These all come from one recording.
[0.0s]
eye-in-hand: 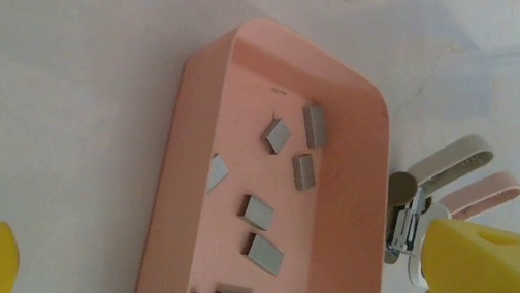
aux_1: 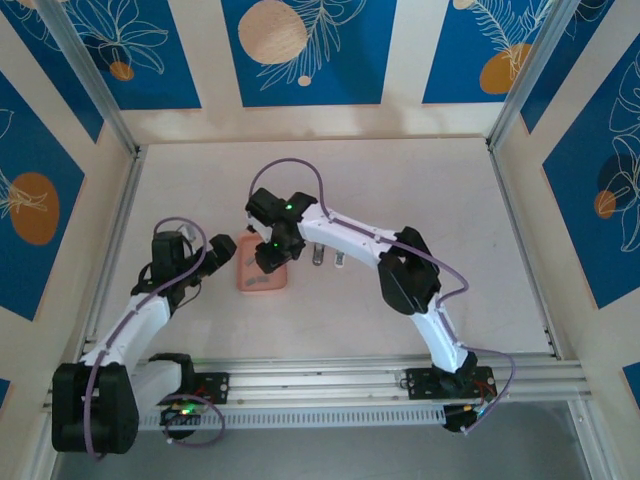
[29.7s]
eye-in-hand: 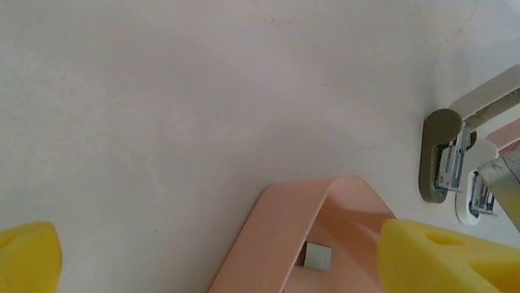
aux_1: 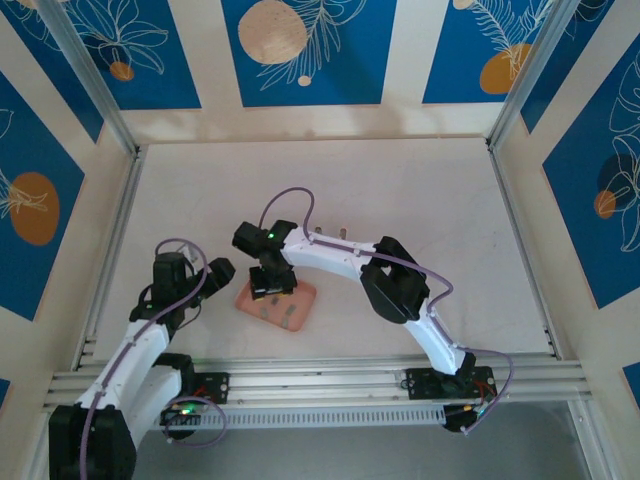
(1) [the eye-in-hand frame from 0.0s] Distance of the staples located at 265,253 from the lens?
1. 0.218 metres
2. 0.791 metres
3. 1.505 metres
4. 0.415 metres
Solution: 1
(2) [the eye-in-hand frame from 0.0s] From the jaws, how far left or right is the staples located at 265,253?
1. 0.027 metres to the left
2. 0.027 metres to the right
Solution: 2
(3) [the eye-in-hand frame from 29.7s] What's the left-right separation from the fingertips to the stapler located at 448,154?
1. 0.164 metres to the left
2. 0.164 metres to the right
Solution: 2
